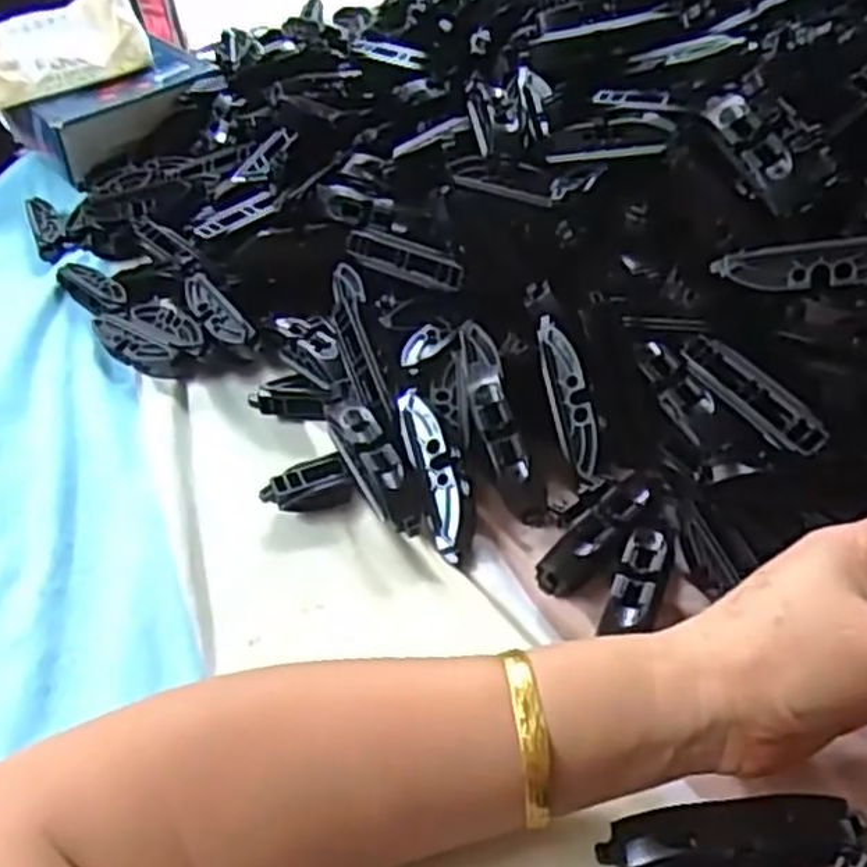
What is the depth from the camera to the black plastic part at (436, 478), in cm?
39.7
